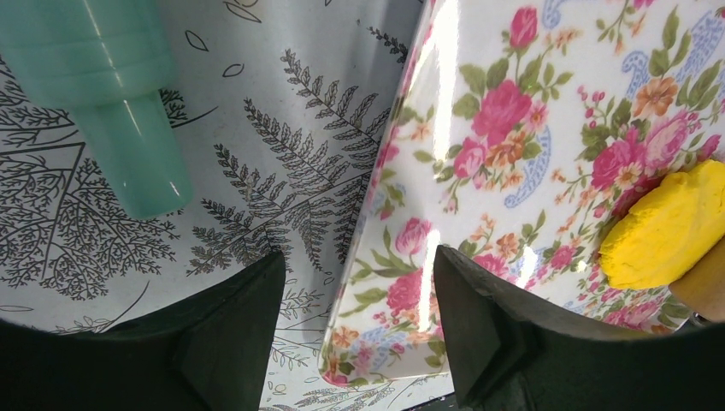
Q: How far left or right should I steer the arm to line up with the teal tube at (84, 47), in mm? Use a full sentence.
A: Centering the tool tip on the teal tube at (84, 47) calls for a sideways translation of 54 mm left.
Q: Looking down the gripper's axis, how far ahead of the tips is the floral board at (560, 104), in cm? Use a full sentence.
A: The fingertips would draw even with the floral board at (560, 104) after a forward move of 5.2 cm.
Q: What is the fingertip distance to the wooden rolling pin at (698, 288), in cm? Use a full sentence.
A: The distance separating the wooden rolling pin at (698, 288) from the fingertips is 23.9 cm.
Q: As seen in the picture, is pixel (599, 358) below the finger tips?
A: Yes.
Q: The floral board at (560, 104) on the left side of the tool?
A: no
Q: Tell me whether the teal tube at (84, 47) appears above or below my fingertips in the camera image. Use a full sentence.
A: The teal tube at (84, 47) appears above the fingertips in the camera image.
